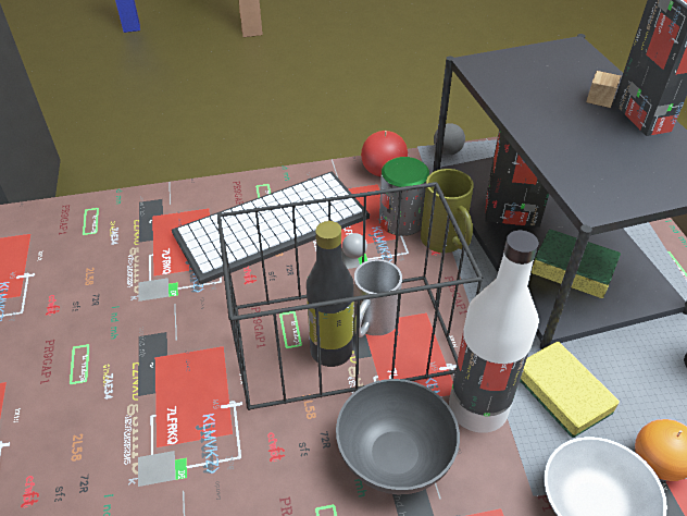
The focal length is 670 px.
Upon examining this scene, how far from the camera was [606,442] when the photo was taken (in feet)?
2.62

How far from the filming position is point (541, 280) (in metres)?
1.01

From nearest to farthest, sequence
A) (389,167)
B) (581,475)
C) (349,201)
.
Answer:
(581,475)
(389,167)
(349,201)

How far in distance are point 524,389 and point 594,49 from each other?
1.776 ft

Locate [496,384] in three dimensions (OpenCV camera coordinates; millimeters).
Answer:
(174, 144, 772)

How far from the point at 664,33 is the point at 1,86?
5.769 feet

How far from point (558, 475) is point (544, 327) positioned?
0.22 metres

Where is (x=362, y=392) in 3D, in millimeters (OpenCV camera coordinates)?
(23, 166, 832)

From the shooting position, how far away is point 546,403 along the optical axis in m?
0.86

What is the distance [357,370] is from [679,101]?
0.53 m

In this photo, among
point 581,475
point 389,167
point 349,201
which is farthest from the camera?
point 349,201

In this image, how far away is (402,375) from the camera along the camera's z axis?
91.0 centimetres

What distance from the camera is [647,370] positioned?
91.5 cm

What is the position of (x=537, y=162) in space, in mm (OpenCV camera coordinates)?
(246, -121, 861)

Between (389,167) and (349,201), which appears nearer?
(389,167)

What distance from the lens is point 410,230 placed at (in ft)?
3.55

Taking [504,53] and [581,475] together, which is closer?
[581,475]

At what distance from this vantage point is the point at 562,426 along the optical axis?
852 mm

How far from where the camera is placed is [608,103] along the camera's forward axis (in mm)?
941

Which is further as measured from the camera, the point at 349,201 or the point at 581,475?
the point at 349,201

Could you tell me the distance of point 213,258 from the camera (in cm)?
103.8

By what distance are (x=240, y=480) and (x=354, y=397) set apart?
6.67 inches

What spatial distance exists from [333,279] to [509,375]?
0.753ft
